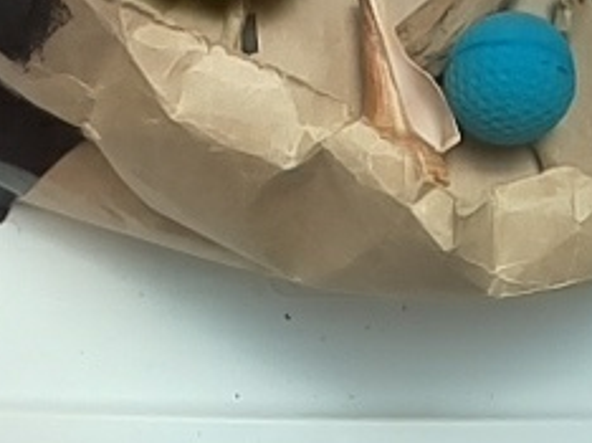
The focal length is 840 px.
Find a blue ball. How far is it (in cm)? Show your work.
Pixel: (509, 77)
Opposite edges: (509, 11), (509, 148)
Size in the image = 148 - 11 = 137 px
True size ~ 4.2 cm
Distance = focal length * true size / size in the image = 840 * 4.2 / 137 = 25.8 cm
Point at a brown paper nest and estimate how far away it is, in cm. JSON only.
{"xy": [216, 175], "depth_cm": 18.1}
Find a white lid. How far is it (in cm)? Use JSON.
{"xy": [340, 378], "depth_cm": 28.1}
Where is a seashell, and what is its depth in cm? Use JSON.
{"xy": [403, 72], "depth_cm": 27.0}
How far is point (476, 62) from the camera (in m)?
0.251
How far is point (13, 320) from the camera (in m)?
0.285
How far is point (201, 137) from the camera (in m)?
0.174
